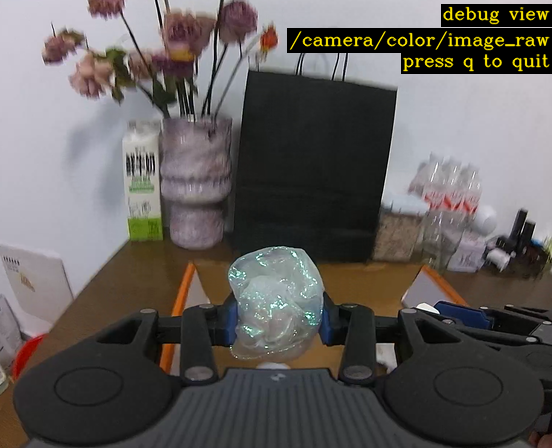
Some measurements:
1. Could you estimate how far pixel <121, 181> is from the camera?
about 565 mm
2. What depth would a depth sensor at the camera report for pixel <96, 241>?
about 627 mm
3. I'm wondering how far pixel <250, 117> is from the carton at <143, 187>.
about 240 mm
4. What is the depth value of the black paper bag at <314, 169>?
about 448 mm
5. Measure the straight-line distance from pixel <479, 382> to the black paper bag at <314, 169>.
about 425 mm
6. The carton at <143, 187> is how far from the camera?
about 471 mm
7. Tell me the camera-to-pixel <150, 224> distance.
about 502 mm
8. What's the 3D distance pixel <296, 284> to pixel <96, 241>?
about 707 mm
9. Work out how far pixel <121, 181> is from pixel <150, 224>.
about 169 mm
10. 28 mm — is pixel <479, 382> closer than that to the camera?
no
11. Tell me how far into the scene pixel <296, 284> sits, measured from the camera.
about 131 mm
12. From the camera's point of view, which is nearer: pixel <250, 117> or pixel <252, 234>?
pixel <250, 117>
